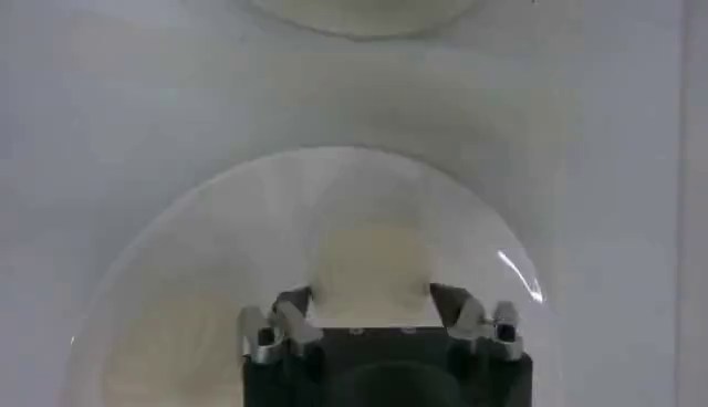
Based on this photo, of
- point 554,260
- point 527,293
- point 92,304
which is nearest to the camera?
point 92,304

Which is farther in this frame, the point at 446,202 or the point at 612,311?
the point at 612,311

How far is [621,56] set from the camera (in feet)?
0.978

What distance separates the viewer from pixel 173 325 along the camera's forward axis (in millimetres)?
214

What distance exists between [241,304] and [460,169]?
0.178m

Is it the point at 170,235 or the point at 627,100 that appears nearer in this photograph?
the point at 170,235

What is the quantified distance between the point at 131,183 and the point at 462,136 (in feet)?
0.745

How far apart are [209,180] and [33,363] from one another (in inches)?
5.82

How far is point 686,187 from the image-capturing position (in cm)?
30.3

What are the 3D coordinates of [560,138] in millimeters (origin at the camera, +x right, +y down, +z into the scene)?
(161, -55, 283)

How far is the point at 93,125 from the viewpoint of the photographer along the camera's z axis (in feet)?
0.725

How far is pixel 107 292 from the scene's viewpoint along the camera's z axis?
7.88 inches

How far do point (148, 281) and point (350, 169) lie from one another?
5.33 inches

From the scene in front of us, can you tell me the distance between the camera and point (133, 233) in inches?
8.73

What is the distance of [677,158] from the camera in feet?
0.997

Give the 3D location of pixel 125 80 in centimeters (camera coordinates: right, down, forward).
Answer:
(-14.6, -8.1, 22.6)

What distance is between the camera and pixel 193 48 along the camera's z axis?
234 mm

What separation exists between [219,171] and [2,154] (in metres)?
0.123

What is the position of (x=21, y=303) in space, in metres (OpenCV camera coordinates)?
(-0.196, 0.055, 0.209)

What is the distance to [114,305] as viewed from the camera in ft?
0.663

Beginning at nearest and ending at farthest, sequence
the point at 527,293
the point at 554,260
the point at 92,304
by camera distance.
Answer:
the point at 92,304 < the point at 527,293 < the point at 554,260

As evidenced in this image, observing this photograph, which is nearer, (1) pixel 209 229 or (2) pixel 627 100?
(1) pixel 209 229

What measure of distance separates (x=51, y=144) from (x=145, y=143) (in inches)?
2.08
